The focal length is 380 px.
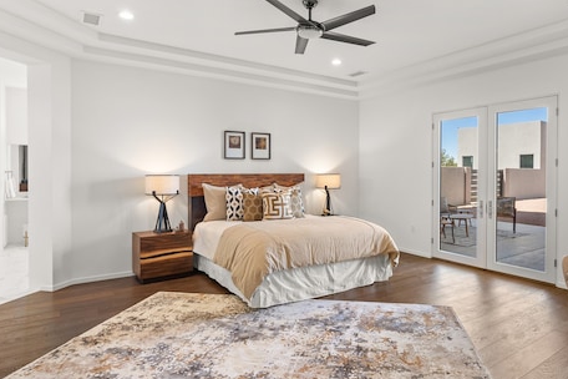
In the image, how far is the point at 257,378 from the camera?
2.58 metres

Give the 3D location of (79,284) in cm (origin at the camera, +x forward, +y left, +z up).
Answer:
(493, 242, -113)

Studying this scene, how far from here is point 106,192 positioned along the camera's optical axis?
5137 millimetres

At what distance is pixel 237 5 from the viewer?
356cm

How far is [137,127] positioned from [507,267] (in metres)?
5.24

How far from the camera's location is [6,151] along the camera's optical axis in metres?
7.07

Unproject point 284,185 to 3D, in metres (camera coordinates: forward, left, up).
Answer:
(6.28, -0.03, 0.08)

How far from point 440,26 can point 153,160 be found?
13.0ft

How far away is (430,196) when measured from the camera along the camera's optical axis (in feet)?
19.1

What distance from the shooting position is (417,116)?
19.5ft

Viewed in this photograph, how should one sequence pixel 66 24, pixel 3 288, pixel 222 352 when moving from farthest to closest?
pixel 3 288 > pixel 66 24 > pixel 222 352

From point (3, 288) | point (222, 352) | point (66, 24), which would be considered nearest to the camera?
point (222, 352)

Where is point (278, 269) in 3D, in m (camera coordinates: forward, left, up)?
(3.82, 0.04, -0.78)

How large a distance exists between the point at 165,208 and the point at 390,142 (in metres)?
3.76

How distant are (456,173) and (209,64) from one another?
3.86 metres

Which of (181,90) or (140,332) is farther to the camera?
(181,90)

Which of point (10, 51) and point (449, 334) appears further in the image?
point (10, 51)

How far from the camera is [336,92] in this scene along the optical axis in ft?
21.8

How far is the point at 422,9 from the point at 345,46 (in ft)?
4.28

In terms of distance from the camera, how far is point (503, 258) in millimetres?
4918

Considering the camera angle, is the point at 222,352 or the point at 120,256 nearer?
the point at 222,352

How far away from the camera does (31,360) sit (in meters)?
2.99

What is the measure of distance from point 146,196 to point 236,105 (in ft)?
6.09
